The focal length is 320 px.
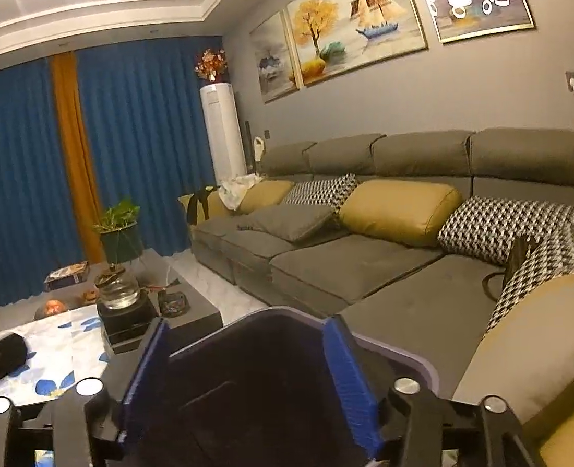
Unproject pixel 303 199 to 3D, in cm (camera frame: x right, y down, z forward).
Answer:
(10.7, -21.0, 201.6)

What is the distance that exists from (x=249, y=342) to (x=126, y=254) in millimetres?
1103

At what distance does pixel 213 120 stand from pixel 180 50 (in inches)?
37.43

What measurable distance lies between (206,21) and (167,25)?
0.41m

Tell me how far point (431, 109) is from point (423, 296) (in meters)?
1.20

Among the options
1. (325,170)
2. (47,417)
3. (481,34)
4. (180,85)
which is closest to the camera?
(47,417)

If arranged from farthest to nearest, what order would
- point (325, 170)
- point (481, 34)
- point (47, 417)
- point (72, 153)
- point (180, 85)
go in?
point (180, 85)
point (72, 153)
point (325, 170)
point (481, 34)
point (47, 417)

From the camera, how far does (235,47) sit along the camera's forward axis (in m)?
3.07

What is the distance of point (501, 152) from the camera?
117.3cm

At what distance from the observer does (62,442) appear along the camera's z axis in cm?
4.7

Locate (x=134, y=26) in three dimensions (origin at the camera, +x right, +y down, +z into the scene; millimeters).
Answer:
(-1391, -2031, 2394)

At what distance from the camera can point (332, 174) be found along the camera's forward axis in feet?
7.19

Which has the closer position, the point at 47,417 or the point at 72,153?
the point at 47,417

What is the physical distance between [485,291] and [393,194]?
2.488 feet

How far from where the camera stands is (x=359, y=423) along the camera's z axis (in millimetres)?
74

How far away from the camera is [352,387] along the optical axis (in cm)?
8.4

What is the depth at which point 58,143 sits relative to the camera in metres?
2.45

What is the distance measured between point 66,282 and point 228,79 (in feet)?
9.03

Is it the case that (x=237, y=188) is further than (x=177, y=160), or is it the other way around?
(x=177, y=160)

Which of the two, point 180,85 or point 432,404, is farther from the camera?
point 180,85

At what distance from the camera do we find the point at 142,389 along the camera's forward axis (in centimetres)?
7.6

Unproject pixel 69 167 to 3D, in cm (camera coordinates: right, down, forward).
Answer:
(-207.0, -66.7, 255.0)

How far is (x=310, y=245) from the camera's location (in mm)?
1708
